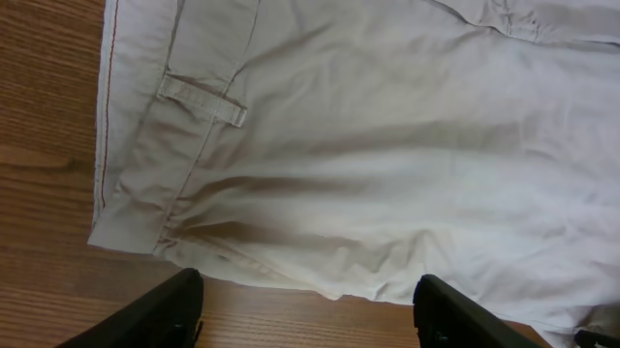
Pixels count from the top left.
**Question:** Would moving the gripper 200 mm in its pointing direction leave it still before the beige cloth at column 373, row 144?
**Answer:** no

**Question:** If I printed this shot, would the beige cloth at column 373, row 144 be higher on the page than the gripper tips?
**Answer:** yes

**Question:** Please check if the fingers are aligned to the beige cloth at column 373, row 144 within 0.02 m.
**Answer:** no

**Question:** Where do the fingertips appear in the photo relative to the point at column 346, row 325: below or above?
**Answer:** above

